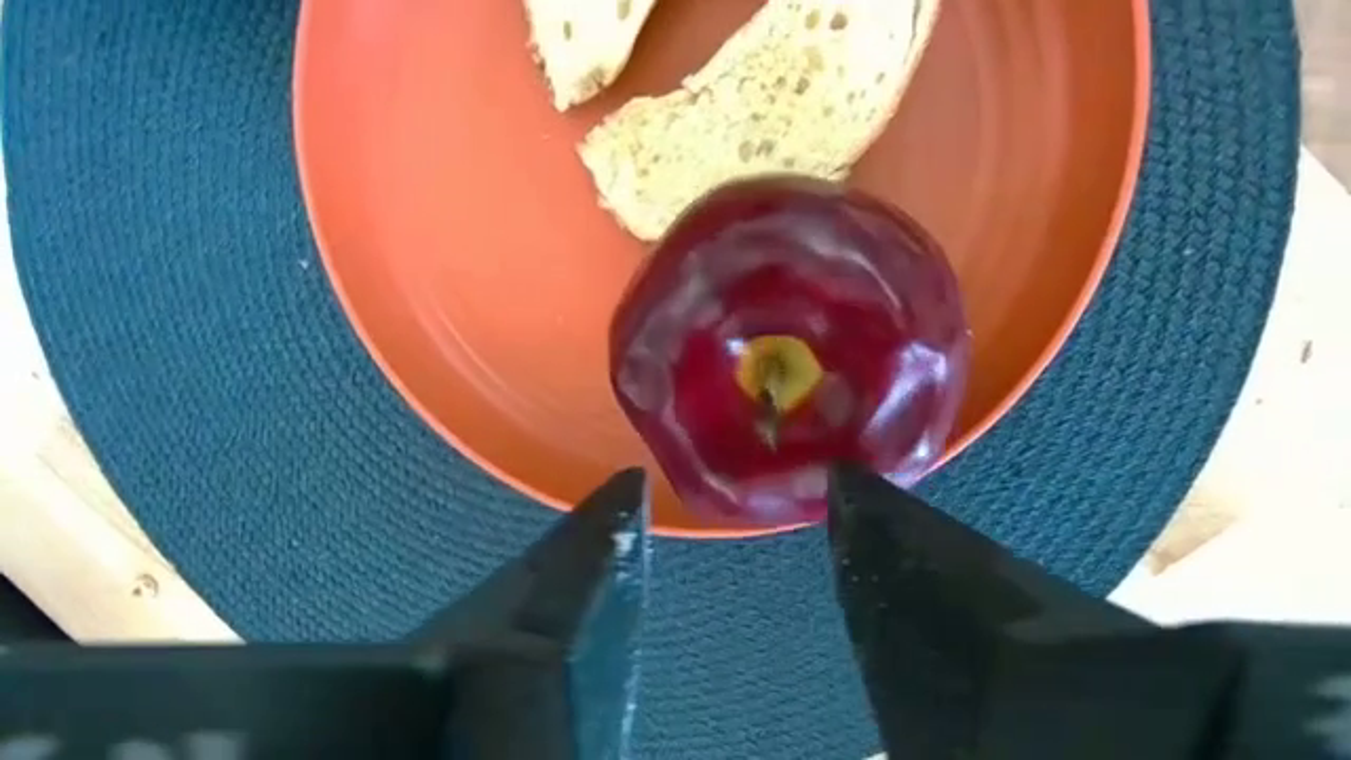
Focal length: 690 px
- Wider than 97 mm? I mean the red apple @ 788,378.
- no
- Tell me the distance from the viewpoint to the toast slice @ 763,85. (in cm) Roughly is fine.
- about 16 cm
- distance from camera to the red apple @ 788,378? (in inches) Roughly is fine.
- about 4 in
